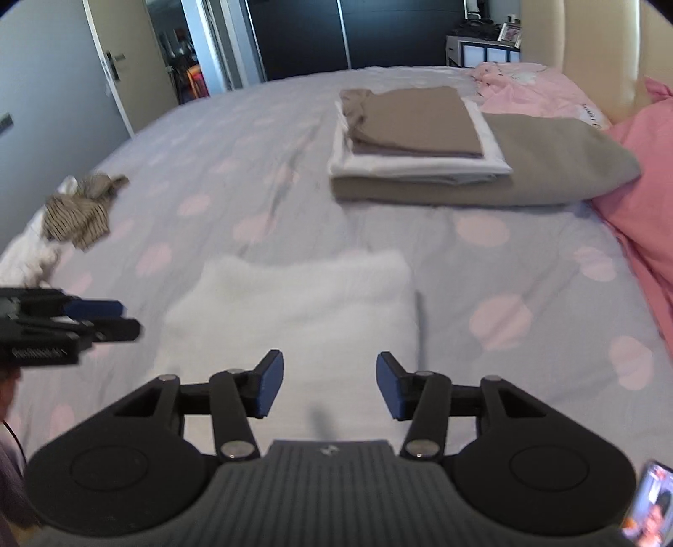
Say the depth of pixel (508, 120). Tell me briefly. About 47 centimetres.
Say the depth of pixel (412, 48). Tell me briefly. Maybe 179 centimetres.
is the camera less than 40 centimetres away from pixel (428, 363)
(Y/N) Y
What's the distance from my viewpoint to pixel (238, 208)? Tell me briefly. Close to 51 centimetres.
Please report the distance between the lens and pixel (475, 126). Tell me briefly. Approximately 41 centimetres.
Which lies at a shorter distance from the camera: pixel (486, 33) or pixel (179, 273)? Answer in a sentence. Pixel (179, 273) is nearer.
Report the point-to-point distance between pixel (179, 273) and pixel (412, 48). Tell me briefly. About 233 centimetres, straight-line.
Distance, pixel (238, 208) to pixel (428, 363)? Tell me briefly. Looks like 40 centimetres.
